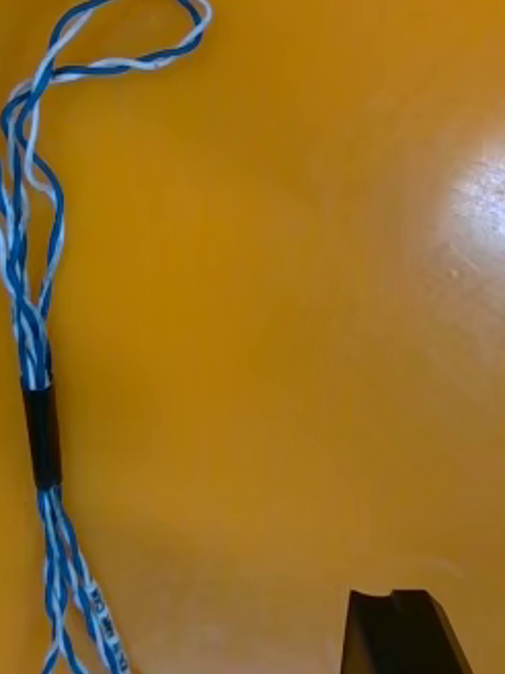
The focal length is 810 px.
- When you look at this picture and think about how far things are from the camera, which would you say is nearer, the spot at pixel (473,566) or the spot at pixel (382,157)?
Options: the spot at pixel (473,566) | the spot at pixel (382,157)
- the spot at pixel (382,157)
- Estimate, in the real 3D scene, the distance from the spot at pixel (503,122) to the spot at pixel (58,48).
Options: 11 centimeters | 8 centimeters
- 8 centimeters
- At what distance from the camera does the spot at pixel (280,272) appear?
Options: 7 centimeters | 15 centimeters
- 15 centimeters
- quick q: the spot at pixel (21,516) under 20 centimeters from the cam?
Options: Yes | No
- Yes
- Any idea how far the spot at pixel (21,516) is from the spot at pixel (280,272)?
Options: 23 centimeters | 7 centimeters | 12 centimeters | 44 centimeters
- 7 centimeters
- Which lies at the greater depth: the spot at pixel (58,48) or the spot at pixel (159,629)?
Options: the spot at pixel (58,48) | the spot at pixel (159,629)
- the spot at pixel (159,629)
